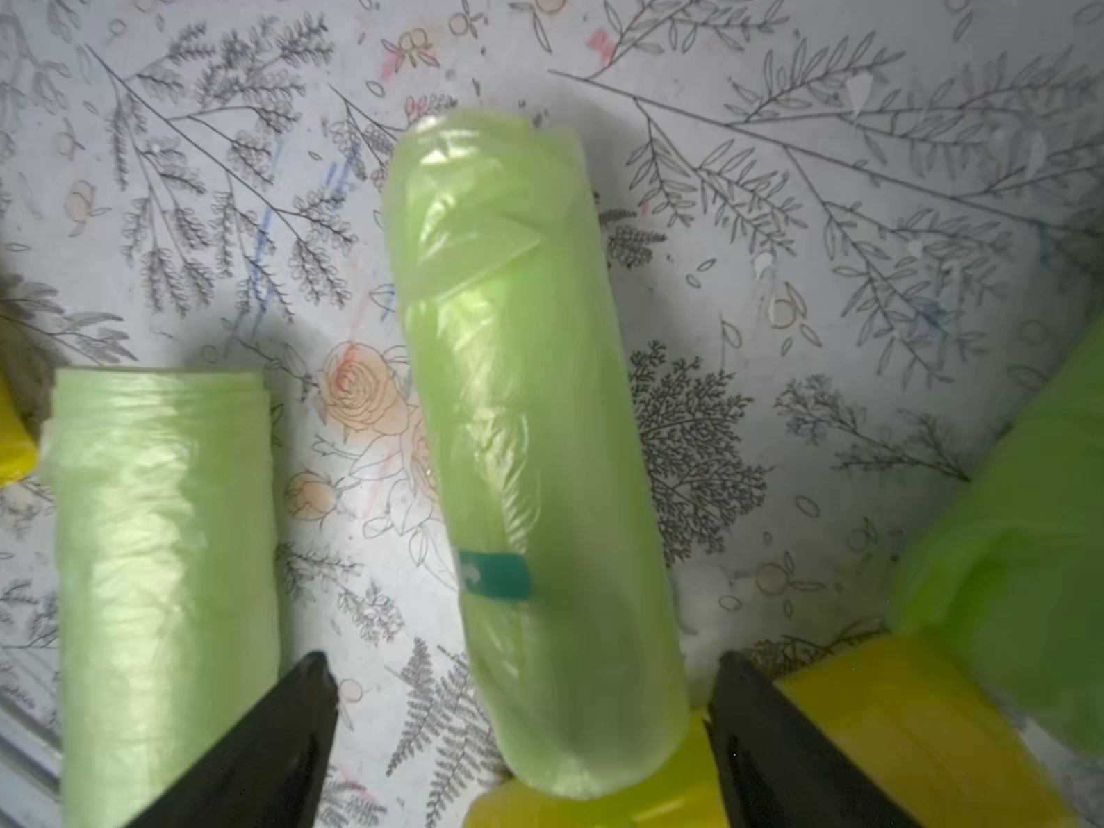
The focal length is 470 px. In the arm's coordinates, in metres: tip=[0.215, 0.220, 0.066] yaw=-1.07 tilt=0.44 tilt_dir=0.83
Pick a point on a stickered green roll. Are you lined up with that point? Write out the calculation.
Stickered green roll: pixel (512, 398)
Where the gripper would land: (532, 650)
Gap right in the image ≈ -0.005 m
Gap up in the image ≈ 0.053 m
Image right, in the arm's axes = (cos(yaw), sin(yaw)) = (cos(-1.07), sin(-1.07)) = (0.480, -0.877)
Image up, in the arm's axes = (-sin(yaw), cos(yaw)) = (0.877, 0.480)
Move = gap right * image right + gap up * image up = -0.005 * (0.480, -0.877) + 0.053 * (0.877, 0.480) = (0.044, 0.030) m
Goal = tip + move = (0.215, 0.220) + (0.044, 0.030) = (0.259, 0.250) m
Distance to move = sqrt(0.044^2 + 0.030^2) = 0.053 m
Lined up (within 0.02 m)? 0.053 >= 0.02, so no
